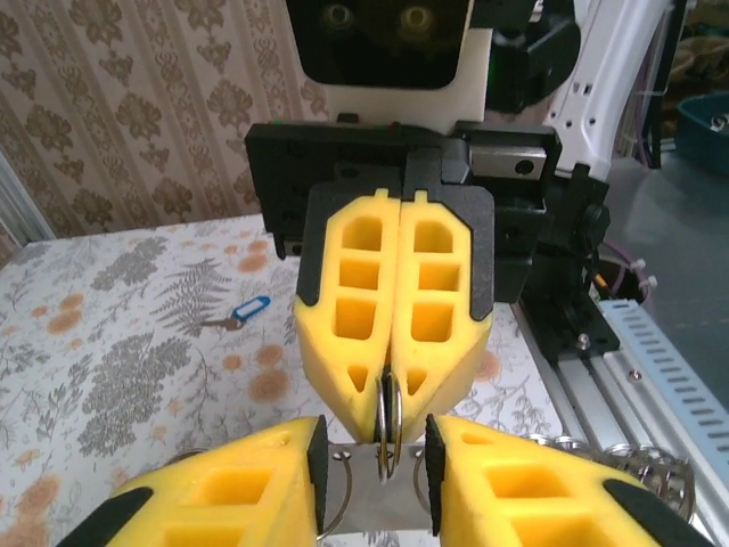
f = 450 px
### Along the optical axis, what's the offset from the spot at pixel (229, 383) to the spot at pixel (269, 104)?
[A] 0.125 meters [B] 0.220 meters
B

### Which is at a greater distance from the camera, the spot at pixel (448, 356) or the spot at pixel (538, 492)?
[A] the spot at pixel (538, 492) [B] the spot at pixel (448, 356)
B

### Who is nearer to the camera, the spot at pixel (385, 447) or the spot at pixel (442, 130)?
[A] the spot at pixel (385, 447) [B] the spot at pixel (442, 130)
A

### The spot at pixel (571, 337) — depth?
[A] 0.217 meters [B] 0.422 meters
B

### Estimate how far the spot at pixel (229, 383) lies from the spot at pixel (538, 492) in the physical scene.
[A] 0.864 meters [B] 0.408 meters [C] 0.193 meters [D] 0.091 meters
B

